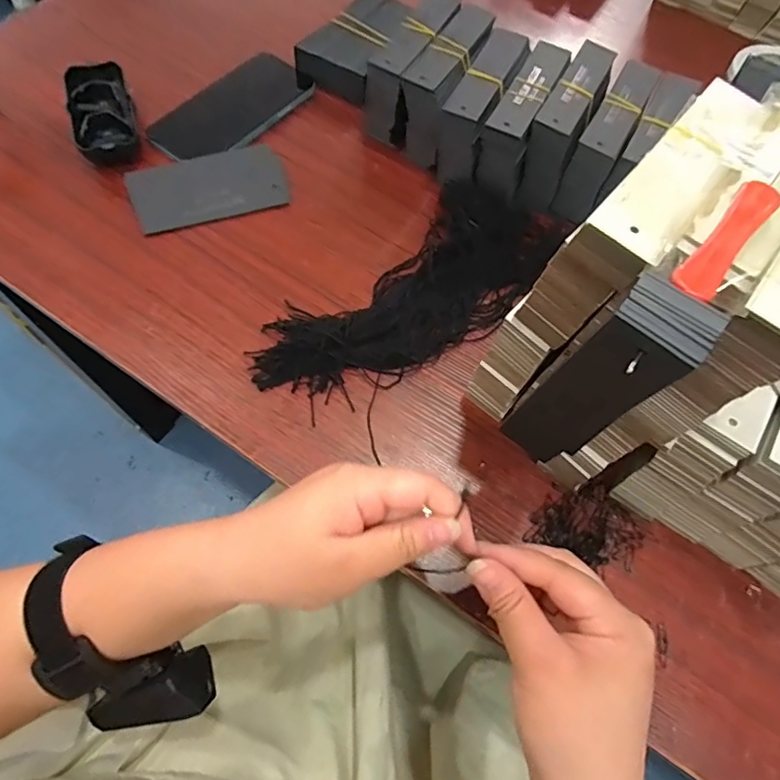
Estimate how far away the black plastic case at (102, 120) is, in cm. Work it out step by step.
Opposite edges: (95, 64), (110, 167)
Real size ≈ 9.2 cm
Apparent size = √((110 − 95)² + (167 − 64)²) = 104 px
Focal length ≈ 530 px
Distance from the camera = focal length × real size ÷ apparent size = 530 × 9.2 ÷ 104 = 46.9 cm
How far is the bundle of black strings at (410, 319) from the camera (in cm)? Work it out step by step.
Opposite edges: (511, 202), (312, 424)
Real size ≈ 23.7 cm
Apparent size = √((511 − 312)² + (424 − 202)²) = 298 px
Distance from the camera = focal length × real size ÷ apparent size = 530 × 23.7 ÷ 298 = 42.2 cm
